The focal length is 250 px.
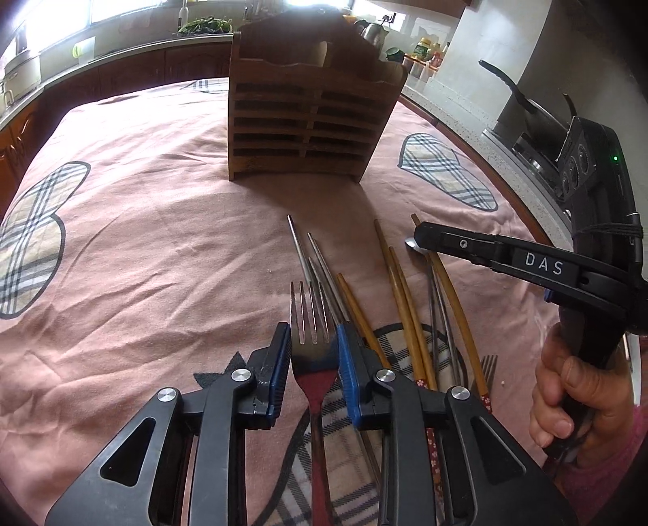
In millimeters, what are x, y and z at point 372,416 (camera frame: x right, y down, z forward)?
(19, 47, 66)

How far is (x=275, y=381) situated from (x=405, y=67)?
0.245 metres

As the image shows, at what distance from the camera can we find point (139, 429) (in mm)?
48

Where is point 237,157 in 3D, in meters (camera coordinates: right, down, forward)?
(-0.066, -0.096, 0.200)

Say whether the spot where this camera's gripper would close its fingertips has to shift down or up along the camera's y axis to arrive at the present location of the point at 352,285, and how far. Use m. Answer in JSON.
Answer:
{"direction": "up", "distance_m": 0.021}

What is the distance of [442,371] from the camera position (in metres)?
0.153

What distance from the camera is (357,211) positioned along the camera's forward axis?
226 millimetres

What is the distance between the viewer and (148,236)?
0.158 meters

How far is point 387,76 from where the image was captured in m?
0.171

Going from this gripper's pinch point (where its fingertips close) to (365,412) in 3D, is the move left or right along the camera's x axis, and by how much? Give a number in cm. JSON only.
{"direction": "right", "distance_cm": 1.7}

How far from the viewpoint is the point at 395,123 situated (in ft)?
1.329

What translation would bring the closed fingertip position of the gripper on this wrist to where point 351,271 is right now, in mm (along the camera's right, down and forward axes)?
(29, -30, 53)

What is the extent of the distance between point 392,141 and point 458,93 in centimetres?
66.2

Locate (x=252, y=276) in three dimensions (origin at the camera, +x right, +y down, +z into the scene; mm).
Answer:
(-39, 8, 163)

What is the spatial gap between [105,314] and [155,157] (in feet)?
0.579

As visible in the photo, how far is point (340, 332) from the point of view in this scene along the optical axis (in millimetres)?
111

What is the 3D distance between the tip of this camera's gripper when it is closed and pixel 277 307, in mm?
33

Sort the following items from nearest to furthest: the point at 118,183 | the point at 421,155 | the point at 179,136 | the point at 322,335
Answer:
the point at 322,335 < the point at 118,183 < the point at 179,136 < the point at 421,155

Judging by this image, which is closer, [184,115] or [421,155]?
[184,115]

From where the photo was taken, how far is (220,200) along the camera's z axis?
19.5cm

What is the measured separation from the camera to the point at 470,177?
13.52 inches

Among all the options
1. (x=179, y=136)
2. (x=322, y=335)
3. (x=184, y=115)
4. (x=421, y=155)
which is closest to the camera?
(x=322, y=335)

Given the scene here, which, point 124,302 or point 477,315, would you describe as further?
point 477,315

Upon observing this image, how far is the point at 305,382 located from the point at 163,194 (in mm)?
187

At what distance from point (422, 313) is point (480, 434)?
0.132 metres

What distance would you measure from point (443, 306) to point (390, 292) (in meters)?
0.050

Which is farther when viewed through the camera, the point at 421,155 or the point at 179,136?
the point at 421,155
